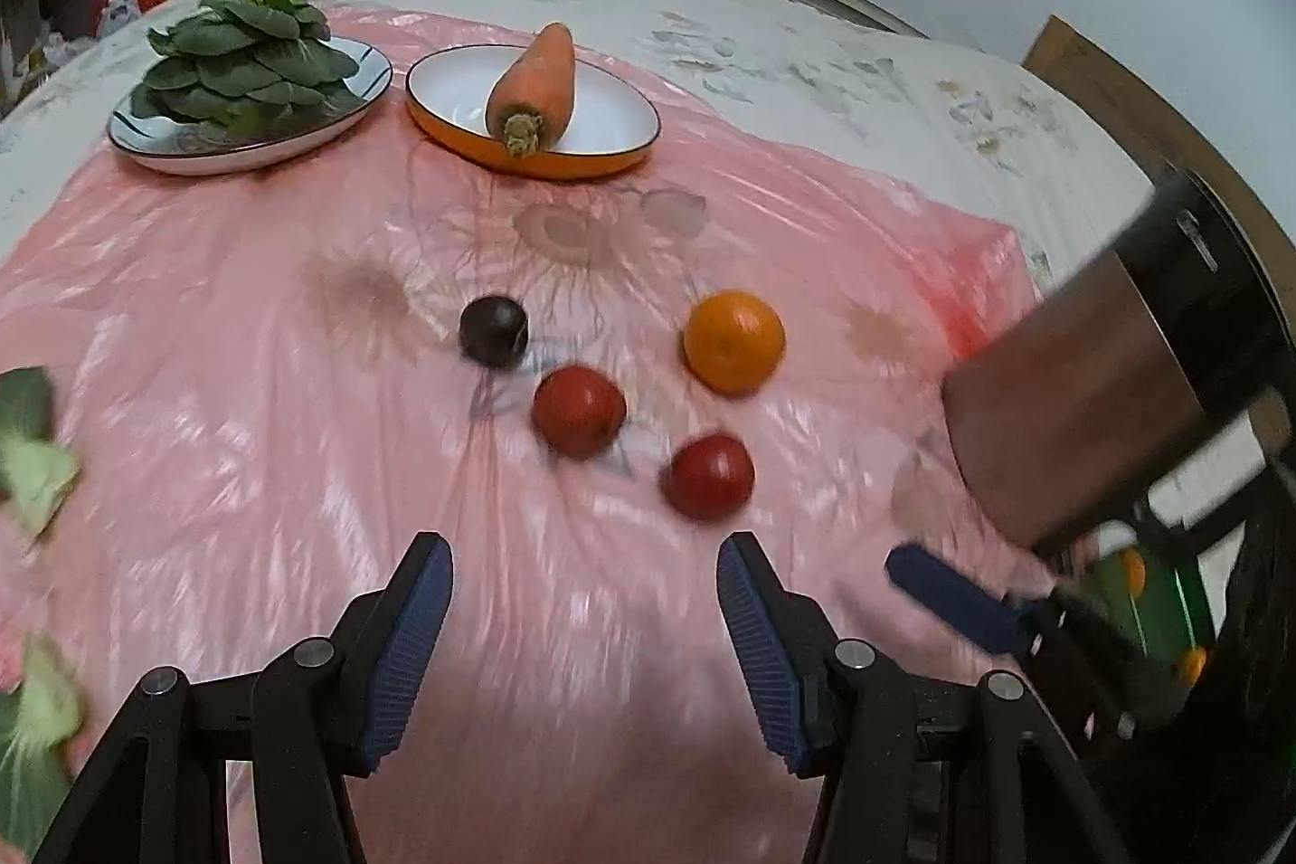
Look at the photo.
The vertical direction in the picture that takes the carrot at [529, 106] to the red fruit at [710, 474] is down.
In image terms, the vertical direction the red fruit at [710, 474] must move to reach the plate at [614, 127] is up.
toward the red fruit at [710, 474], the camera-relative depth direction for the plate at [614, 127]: closer
